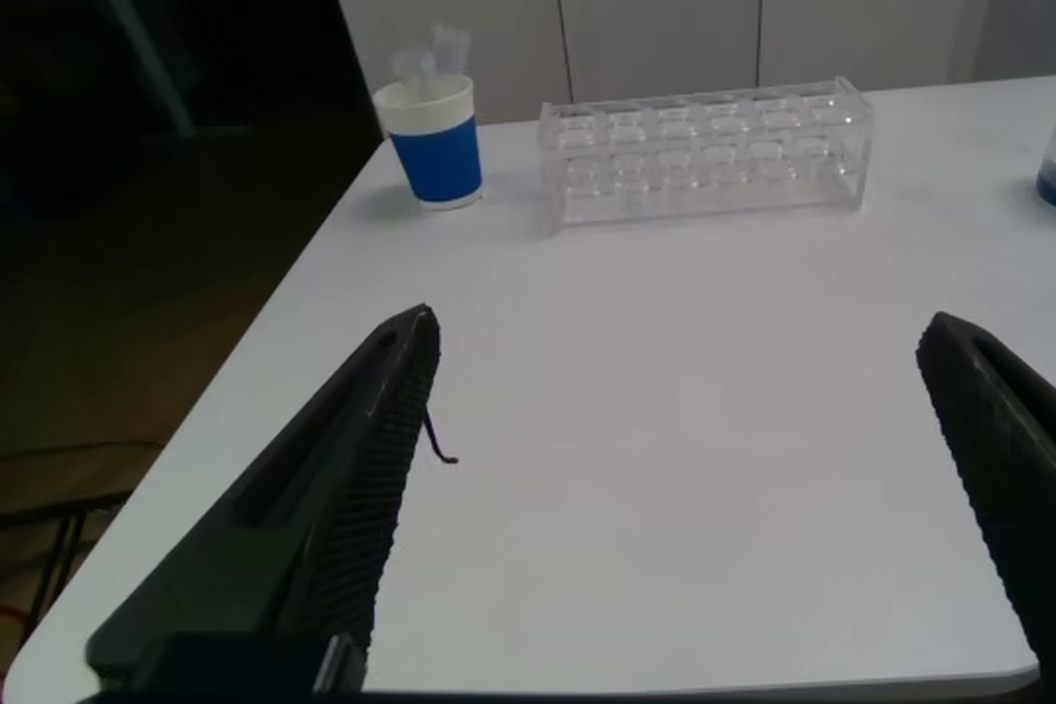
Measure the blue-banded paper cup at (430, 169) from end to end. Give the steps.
Physical size ≈ 8.5 cm
Opposite edges: (423, 101), (434, 207)
Size in the image = √((434 - 423)² + (207 - 101)²) = 107 px
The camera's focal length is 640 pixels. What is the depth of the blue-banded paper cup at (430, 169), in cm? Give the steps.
Distance from the camera = focal length · physical size / size in the image = 640 · 8.5 / 107 = 50.8 cm
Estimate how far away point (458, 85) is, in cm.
50.2
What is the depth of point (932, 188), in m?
0.491
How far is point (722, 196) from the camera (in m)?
0.481
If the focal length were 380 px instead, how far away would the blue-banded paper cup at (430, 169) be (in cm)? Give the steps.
Distance from the camera = focal length · physical size / size in the image = 380 · 8.5 / 107 = 30.2 cm
